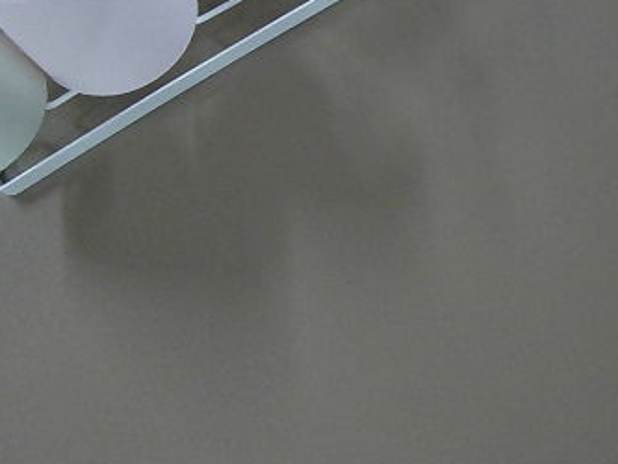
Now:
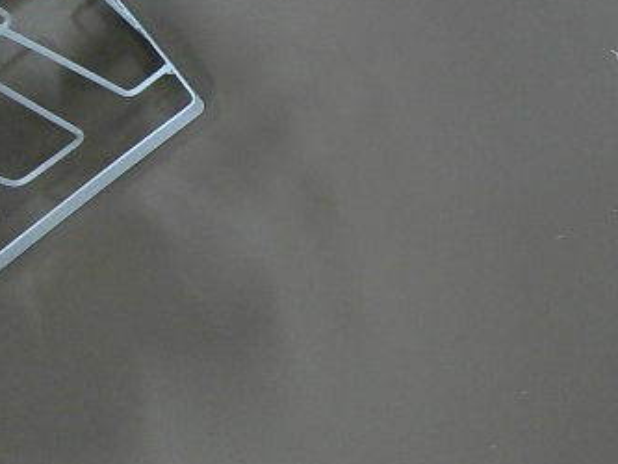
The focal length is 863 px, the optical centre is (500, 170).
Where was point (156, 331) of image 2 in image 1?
[308, 180]
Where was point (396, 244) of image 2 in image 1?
[546, 129]
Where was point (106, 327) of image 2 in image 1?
[260, 170]
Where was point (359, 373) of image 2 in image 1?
[498, 246]
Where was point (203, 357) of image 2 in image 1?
[350, 210]
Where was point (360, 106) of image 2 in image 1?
out of view
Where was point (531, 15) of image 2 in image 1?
out of view
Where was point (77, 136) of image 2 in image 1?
out of view
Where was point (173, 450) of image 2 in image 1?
[313, 293]
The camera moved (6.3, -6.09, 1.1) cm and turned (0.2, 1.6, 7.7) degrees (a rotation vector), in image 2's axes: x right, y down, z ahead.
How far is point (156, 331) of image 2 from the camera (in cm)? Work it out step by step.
Match in image 1: (308, 180)
Lens distortion: small
Corrected for the turn = (308, 180) rotated by (-0.2, -1.6, -7.7) degrees = (286, 211)
Shift in x = 286 − 156 = 130 px
Pixels from centre = 286 − 500 = -214 px
Depth = (focal length × move right − pixels from centre × move ahead) ÷ shift = (863 × 6.3 − (-214) × 1.1) ÷ 130 = (5436.9 − (-235.4)) ÷ 130 = 5672.3 ÷ 130 = 43.6 cm
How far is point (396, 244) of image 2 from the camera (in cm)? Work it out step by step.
Match in image 1: (546, 129)
Lens distortion: small
Corrected for the turn = (546, 129) rotated by (-0.2, -1.6, -7.7) degrees = (516, 128)
Shift in x = 516 − 396 = 120 px
Pixels from centre = 516 − 500 = 16 px
Depth = (focal length × move right − pixels from centre × move ahead) ÷ shift = (863 × 6.3 − 16 × 1.1) ÷ 120 = (5436.9 − 17.6) ÷ 120 = 5419.3 ÷ 120 = 45.2 cm
